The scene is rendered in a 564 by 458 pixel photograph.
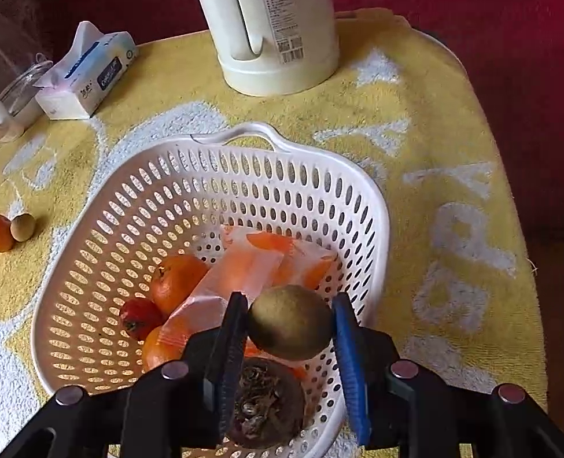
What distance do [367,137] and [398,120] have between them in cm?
3.3

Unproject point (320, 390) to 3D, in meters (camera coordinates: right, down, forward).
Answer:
(0.017, 0.073, 0.148)

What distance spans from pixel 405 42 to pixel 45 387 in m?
0.423

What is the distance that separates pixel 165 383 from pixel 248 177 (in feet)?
0.484

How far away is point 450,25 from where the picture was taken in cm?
60.9

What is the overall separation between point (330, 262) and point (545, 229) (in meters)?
1.026

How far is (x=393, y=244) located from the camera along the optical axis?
21.8cm

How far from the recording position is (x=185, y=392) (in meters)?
0.075

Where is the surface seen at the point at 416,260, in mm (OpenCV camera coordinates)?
(83, 20, 210)

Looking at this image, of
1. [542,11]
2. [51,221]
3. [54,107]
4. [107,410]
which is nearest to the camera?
[107,410]

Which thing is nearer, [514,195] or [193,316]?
[193,316]

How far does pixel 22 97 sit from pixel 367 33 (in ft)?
1.570

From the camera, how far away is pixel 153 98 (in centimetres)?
36.1

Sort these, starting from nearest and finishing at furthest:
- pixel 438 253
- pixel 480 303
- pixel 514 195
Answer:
pixel 480 303 < pixel 438 253 < pixel 514 195

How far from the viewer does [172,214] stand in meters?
0.231

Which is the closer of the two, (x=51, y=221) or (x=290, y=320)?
(x=290, y=320)

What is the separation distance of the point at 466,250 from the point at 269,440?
166mm

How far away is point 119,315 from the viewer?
7.56 inches

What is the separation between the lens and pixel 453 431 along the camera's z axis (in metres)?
0.056

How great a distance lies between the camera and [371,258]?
5.92 inches

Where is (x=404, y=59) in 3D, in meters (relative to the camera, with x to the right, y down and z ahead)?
(0.123, -0.170, 0.316)

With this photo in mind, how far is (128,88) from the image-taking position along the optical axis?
387 millimetres

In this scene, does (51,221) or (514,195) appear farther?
(514,195)
